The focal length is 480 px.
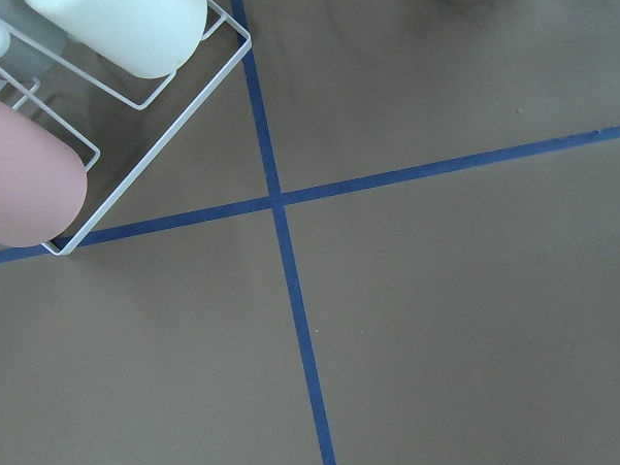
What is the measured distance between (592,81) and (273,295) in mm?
311

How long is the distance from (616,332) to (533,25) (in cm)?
25.7

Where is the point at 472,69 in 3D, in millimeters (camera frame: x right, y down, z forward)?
(132, -132, 390)

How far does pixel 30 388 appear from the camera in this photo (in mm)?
371

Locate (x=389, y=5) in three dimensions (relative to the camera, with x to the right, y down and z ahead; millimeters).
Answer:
(64, -184, 390)

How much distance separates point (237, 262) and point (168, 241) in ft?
0.187

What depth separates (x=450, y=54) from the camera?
1.279 feet

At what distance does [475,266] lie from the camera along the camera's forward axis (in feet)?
1.258

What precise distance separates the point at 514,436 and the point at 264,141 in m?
0.305

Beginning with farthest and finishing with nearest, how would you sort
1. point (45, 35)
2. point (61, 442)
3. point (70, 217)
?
point (61, 442) > point (70, 217) > point (45, 35)

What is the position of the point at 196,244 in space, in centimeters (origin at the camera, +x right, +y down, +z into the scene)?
(-9.0, 1.0, 37.9)

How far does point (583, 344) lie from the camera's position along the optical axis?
1.257ft

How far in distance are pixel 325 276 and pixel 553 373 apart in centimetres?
19.6

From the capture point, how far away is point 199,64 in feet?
1.259

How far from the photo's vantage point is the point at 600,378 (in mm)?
382

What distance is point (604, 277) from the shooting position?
0.386 meters

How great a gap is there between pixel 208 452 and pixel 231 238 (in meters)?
0.167

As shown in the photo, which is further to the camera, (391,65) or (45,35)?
(391,65)

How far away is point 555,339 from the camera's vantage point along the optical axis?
383mm

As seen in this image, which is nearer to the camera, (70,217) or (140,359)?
(70,217)

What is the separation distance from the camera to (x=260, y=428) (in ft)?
1.229

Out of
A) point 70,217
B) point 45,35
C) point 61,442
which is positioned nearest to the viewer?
point 45,35

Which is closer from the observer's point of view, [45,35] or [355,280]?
[45,35]
